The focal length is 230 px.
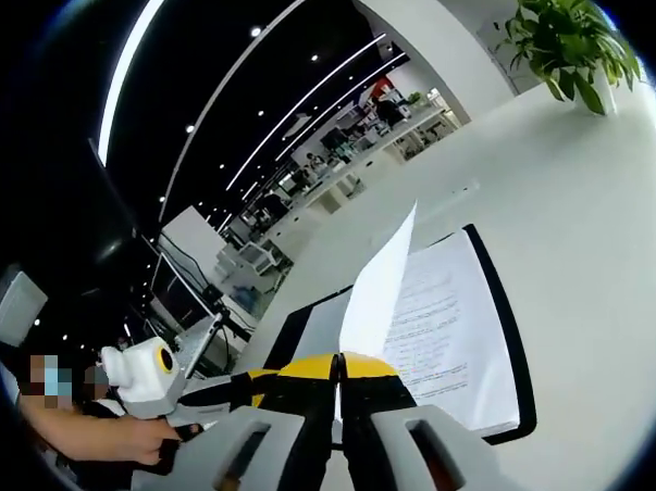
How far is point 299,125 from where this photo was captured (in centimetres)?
581.3

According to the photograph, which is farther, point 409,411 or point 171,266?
point 171,266

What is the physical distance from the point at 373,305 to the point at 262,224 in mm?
5232

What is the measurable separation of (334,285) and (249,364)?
0.312 m

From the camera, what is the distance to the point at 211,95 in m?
2.252

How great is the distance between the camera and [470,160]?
1.657 feet

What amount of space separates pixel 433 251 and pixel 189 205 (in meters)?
5.396

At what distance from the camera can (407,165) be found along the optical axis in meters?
0.917

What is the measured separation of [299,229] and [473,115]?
8.362 ft

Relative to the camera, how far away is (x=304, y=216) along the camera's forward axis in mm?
2762

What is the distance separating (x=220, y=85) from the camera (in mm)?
2103

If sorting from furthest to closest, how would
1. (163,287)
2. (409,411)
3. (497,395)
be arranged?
1. (163,287)
2. (497,395)
3. (409,411)

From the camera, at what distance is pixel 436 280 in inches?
11.40

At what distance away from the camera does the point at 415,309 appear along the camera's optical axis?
0.278m

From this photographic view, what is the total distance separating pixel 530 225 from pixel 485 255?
0.274ft

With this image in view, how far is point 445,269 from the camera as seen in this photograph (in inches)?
11.54

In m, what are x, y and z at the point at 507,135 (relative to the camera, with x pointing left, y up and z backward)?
(-0.497, 0.317, -0.438)

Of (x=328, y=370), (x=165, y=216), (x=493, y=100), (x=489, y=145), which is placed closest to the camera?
(x=328, y=370)

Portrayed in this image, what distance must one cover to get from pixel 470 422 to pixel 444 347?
0.092 m

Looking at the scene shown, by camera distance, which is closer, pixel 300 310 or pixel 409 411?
pixel 409 411

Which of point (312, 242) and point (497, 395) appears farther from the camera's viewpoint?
point (312, 242)

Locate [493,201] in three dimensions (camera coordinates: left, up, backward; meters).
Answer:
(-0.288, 0.081, -0.321)

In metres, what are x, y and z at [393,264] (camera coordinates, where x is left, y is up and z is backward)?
(-0.048, -0.014, -0.163)
